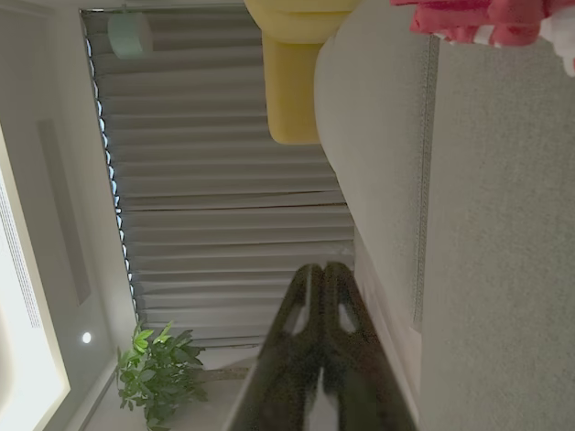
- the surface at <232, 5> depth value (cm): 335.8
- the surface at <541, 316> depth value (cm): 19.5
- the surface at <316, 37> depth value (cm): 209.1
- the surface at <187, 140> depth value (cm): 366.9
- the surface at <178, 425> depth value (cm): 325.8
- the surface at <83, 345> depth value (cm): 376.5
